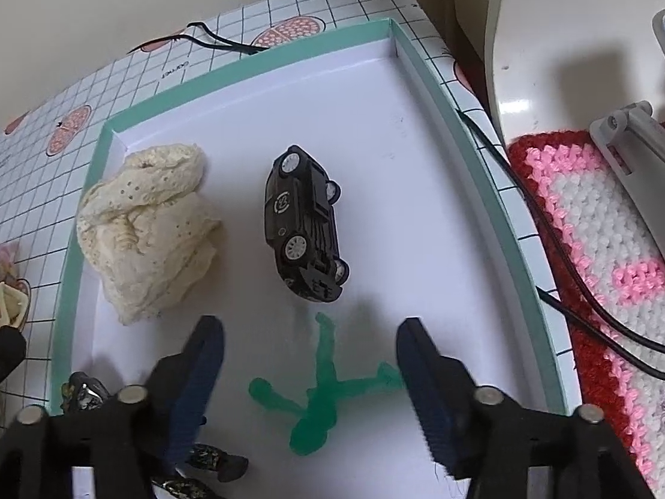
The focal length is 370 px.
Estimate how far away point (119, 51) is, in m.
0.446
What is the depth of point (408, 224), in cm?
17.3
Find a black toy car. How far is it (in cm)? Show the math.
Pixel: (301, 194)
Opposite edges: (264, 228), (334, 221)
Span in the image = √((334 − 264)² + (228 − 221)²) = 70 px
True span ≈ 3.1 cm
Distance = focal length × true span / span in the image = 370 × 3.1 / 70 = 16.4 cm
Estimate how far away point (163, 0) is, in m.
0.394
